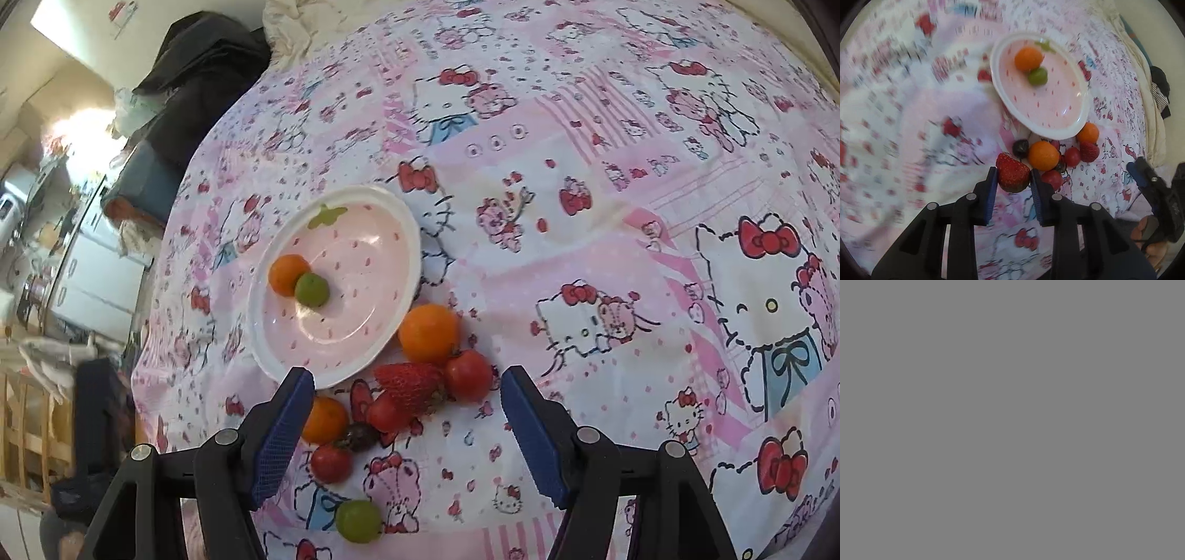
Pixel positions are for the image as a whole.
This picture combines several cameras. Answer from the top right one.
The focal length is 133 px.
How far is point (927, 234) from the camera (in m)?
0.04
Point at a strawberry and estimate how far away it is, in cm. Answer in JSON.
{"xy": [1012, 175], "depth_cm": 11.1}
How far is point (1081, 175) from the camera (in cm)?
21.7
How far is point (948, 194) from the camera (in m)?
0.13
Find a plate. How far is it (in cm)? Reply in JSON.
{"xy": [1052, 104], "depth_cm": 21.7}
